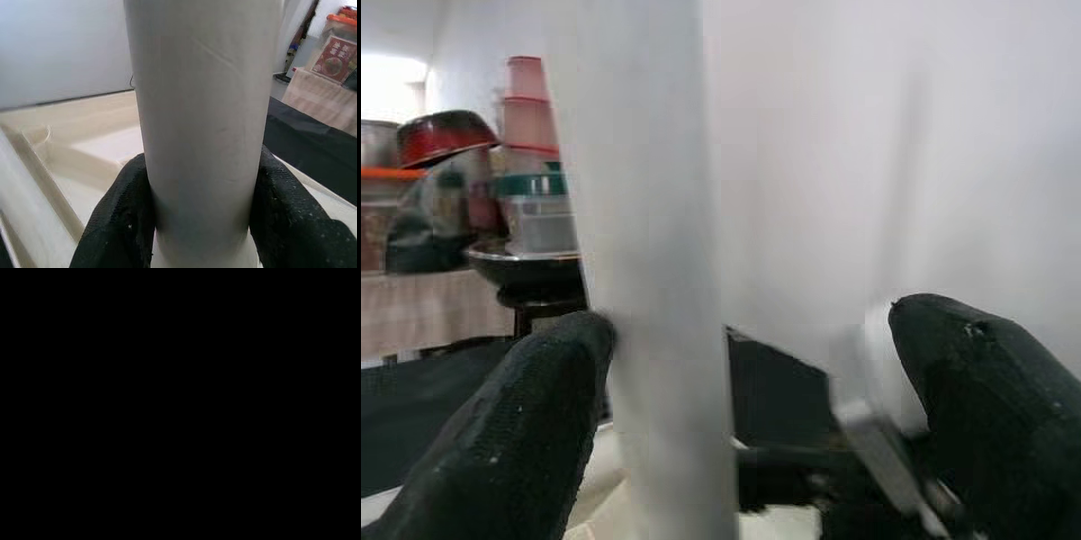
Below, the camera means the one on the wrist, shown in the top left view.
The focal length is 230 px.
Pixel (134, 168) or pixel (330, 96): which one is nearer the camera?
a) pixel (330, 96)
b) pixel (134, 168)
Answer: b
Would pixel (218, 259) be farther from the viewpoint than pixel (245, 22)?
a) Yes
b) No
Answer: a
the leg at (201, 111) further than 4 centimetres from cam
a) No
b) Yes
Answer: b
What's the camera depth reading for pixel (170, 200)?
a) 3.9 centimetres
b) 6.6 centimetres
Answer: b
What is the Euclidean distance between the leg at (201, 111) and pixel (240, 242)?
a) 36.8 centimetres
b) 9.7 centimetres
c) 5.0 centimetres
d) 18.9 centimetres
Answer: c
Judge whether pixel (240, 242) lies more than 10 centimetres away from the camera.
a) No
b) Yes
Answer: a
